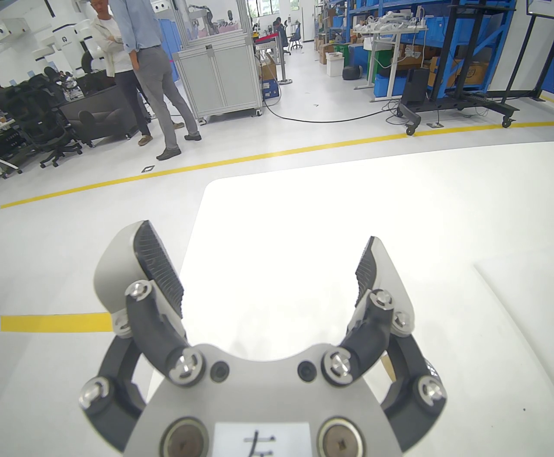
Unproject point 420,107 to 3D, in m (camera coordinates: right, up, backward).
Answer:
(1.417, 1.146, -1.850)

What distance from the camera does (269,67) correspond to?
312.8 centimetres

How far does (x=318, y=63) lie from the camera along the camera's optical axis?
4669 millimetres

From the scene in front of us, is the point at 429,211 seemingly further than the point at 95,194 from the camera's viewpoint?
No

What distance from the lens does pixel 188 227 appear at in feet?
5.11

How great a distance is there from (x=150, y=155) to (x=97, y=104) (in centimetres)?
139.5

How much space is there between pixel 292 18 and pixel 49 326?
8.09 m

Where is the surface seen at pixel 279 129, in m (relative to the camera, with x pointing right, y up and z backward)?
(0.125, 1.183, -2.438)

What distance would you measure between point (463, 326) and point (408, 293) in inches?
2.34

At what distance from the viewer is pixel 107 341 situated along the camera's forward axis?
105.0cm

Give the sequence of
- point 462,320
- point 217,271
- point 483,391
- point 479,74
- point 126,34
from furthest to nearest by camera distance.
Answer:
point 479,74, point 126,34, point 217,271, point 462,320, point 483,391

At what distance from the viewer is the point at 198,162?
2219mm

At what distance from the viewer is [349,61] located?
3.57 m

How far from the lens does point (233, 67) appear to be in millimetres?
2587

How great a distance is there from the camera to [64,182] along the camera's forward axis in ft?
8.51

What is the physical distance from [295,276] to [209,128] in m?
3.16

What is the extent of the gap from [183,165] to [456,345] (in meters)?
2.48

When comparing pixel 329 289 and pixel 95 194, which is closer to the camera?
pixel 329 289

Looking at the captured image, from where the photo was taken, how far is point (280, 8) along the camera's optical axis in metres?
5.29

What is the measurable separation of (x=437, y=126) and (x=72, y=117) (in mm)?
4905

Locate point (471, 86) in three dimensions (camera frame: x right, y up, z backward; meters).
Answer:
(2.281, 1.605, -2.097)

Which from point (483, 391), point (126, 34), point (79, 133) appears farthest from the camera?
point (79, 133)

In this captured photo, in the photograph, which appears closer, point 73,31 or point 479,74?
point 479,74
